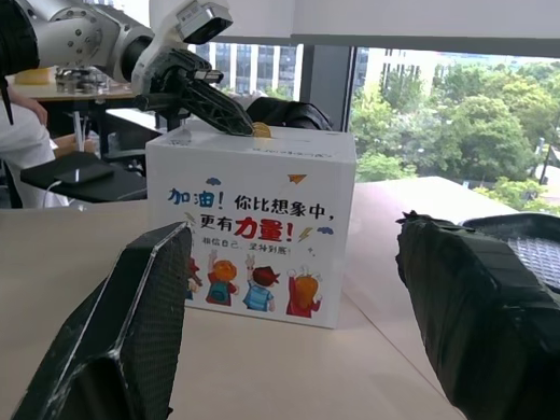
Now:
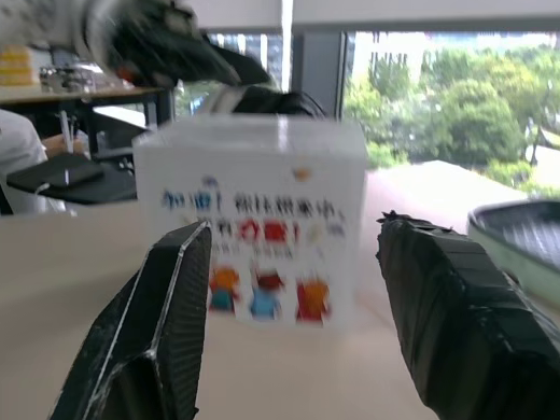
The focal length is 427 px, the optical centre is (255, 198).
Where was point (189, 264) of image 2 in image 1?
on the gripper
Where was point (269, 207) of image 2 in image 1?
[266, 207]
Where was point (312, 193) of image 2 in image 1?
[306, 196]
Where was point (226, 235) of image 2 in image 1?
[226, 232]
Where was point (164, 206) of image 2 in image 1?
[170, 202]
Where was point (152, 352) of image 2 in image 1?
on the gripper
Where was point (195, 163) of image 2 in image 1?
[200, 164]
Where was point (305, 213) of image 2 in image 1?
[299, 215]
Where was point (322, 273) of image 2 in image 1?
[312, 270]
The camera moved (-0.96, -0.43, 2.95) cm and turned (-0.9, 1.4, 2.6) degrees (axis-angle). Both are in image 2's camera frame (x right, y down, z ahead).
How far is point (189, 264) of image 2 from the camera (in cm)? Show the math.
Match in image 1: it moves with the camera, so can't triangulate
Depth ~ 7.9 cm
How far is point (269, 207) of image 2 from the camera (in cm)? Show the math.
Match in image 1: (266, 207)
Lens distortion: small
Corrected for the turn = (266, 207) rotated by (0.9, -1.4, -2.6) degrees = (256, 200)
Parallax in x = 256 - 269 = -13 px
Pixels from centre = 256 - 255 = 1 px
Depth = (focal length * move right - pixels from centre * move ahead) / parallax = (427 * (-0.96) - 1 * 2.95) / (-13) = (-409.92 - 2.95) / (-13) = -412.87 / (-13) = 31.8 cm
